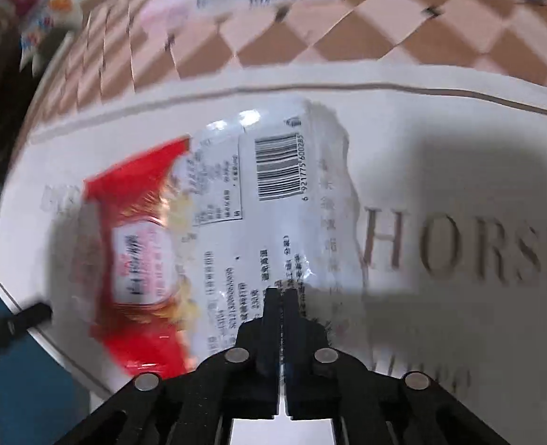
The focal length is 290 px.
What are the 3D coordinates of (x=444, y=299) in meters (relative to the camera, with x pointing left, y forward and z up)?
(-0.074, 0.108, -0.034)

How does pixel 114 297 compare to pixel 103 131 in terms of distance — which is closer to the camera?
pixel 114 297

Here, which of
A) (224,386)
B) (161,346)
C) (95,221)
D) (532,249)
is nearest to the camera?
(224,386)

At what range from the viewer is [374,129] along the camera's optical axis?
0.136 m

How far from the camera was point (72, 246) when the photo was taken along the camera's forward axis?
197 mm

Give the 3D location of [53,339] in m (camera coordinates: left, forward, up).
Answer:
(0.193, 0.184, -0.102)

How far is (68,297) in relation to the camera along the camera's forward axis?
187 mm

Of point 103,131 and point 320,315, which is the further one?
point 103,131

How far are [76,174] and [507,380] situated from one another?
340mm

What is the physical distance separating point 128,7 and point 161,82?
254 mm

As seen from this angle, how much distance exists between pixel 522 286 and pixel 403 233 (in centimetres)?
6.7

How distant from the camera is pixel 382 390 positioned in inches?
2.57

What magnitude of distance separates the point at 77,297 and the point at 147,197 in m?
0.103

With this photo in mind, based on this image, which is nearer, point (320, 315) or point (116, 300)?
point (320, 315)

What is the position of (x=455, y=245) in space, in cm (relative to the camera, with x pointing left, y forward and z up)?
(-8.1, 11.2, -1.1)

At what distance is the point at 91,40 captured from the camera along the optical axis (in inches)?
12.71

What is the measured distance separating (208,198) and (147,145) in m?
0.082

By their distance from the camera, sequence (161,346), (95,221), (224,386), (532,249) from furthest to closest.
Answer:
1. (95,221)
2. (161,346)
3. (532,249)
4. (224,386)

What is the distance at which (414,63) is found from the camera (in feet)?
0.451

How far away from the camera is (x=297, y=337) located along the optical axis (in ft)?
0.291

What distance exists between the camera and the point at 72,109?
268mm

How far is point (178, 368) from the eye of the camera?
14.0 cm
